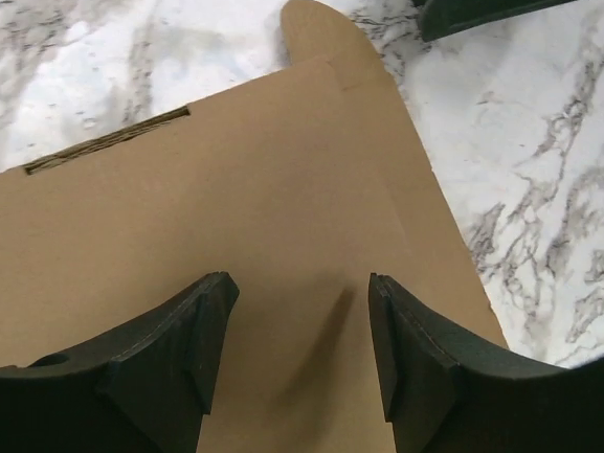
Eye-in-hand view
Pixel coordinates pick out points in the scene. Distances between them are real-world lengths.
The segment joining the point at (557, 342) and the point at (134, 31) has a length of 0.308 m.
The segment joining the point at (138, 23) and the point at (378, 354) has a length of 0.199 m.
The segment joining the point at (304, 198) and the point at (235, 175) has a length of 0.029 m.
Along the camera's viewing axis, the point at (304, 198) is 0.170 m out.
